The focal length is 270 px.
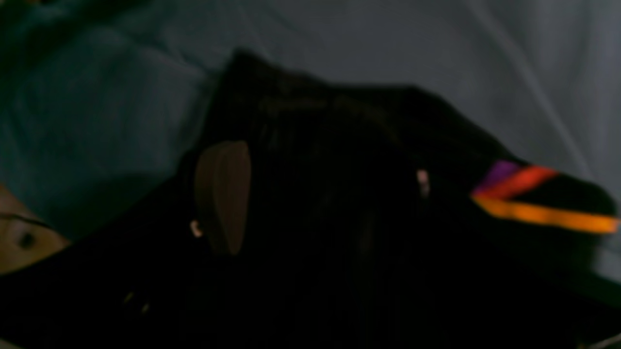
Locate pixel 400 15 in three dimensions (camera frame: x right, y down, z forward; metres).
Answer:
(0.063, -0.113, 0.187)

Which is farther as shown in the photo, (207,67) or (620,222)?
(207,67)

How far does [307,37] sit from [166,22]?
12.7 cm

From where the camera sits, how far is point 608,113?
15.5cm

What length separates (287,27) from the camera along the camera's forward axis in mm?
202

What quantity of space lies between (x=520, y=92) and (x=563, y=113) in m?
0.03

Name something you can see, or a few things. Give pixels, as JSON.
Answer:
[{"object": "black T-shirt", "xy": [339, 146]}]

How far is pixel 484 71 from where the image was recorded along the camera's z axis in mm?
170

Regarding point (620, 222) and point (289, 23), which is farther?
point (289, 23)

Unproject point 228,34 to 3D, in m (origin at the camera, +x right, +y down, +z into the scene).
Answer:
(-0.066, -0.113, 0.213)

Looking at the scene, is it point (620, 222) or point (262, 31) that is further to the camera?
point (262, 31)

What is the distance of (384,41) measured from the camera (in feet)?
0.61

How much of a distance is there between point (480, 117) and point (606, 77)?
0.08 metres

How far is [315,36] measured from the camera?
7.75 inches

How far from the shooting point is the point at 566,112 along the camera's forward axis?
158 mm

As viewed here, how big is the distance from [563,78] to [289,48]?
17.9cm

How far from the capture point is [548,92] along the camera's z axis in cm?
16.1

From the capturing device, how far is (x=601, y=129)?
154 mm
